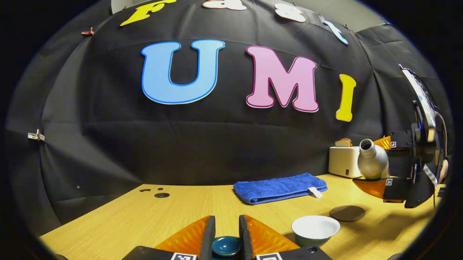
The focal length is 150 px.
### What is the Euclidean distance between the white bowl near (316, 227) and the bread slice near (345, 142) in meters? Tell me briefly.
My estimate is 0.64 m.

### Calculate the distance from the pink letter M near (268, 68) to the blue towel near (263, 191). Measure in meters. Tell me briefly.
I get 0.52 m.

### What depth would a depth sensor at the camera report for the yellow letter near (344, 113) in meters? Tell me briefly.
The yellow letter near (344, 113) sits about 0.61 m away.

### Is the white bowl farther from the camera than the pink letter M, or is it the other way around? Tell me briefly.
Probably the pink letter M.

